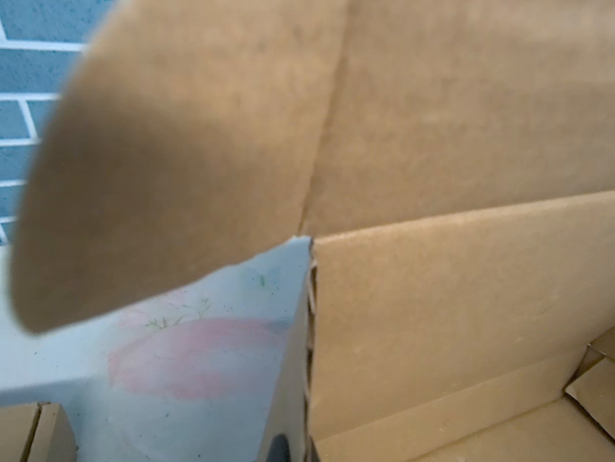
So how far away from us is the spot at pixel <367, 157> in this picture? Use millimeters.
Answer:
About 62 mm.
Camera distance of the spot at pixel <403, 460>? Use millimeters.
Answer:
About 232 mm.
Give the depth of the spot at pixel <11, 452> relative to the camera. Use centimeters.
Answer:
About 16.3 cm.
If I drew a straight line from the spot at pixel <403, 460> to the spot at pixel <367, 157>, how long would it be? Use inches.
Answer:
About 9.4 in.
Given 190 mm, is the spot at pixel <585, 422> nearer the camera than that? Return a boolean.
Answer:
False
